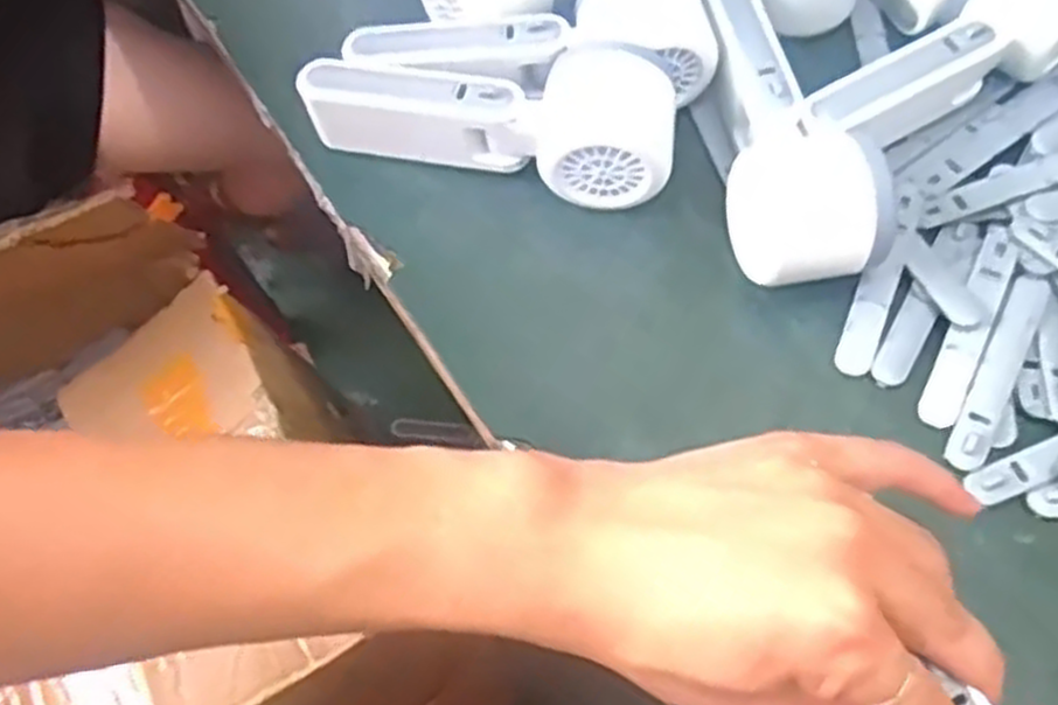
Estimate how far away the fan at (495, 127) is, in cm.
42.1
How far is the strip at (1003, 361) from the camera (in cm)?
37.9
